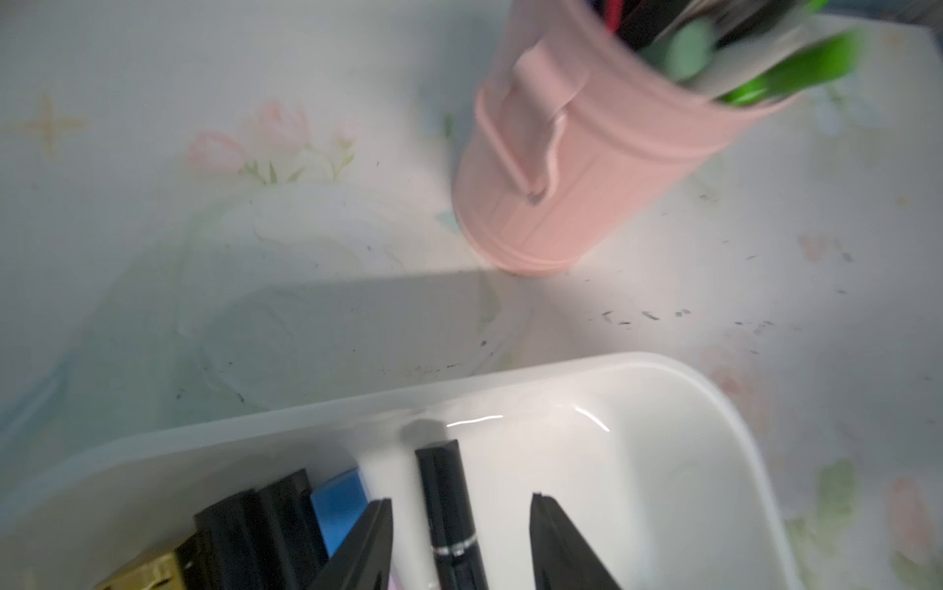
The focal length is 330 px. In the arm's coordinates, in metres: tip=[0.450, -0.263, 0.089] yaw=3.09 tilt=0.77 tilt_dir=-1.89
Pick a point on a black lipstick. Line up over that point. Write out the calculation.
Black lipstick: pixel (448, 511)
Going straight down, the gripper lands at: (429, 470)
Gap right in the image ≈ 0.008 m
Gap up in the image ≈ -0.016 m
Image right, in the arm's axes = (cos(yaw), sin(yaw)) = (cos(3.09), sin(3.09)) = (-0.999, 0.052)
Image up, in the arm's axes = (-sin(yaw), cos(yaw)) = (-0.052, -0.999)
Move = gap right · image right + gap up · image up = 0.008 · (-0.999, 0.052) + (-0.016) · (-0.052, -0.999) = (-0.007, 0.016) m
Goal = tip + move = (0.450, -0.263) + (-0.007, 0.016) = (0.443, -0.247) m
Distance to move = √((-0.007)² + 0.016²) = 0.017 m
Lined up to begin with (within 0.02 m)? 0.017 < 0.02, so yes
